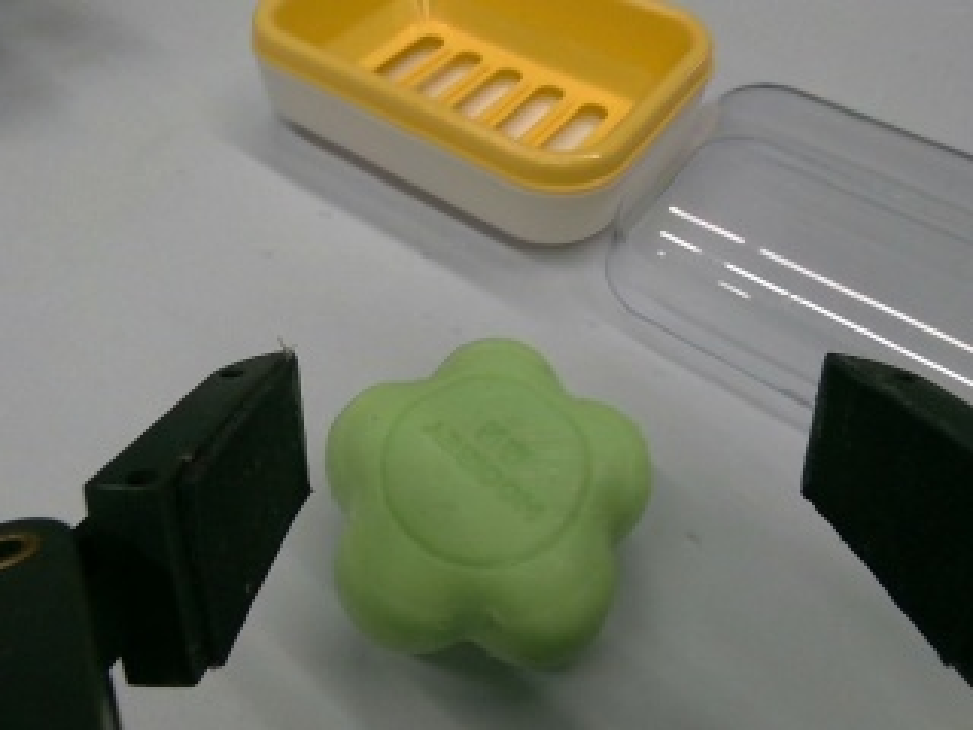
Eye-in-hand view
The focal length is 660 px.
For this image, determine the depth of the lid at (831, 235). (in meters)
It's 0.203 m away.

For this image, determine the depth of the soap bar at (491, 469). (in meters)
It's 0.119 m away.

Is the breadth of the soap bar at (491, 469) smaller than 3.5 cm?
No

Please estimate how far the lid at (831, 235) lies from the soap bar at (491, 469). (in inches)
About 5.8 in apart.

